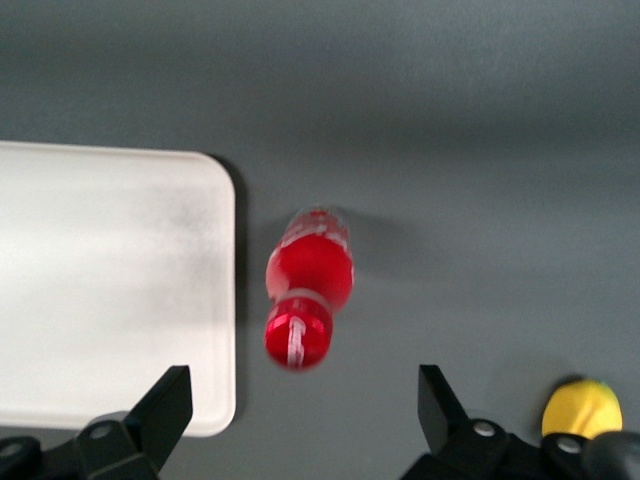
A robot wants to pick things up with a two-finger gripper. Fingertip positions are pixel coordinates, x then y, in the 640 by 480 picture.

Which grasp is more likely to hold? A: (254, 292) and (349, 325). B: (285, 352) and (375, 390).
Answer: A

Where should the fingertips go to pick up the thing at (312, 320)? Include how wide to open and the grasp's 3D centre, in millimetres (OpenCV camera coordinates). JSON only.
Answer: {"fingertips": [[247, 300], [355, 316]], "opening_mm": 49, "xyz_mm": [-10, 31, 174]}

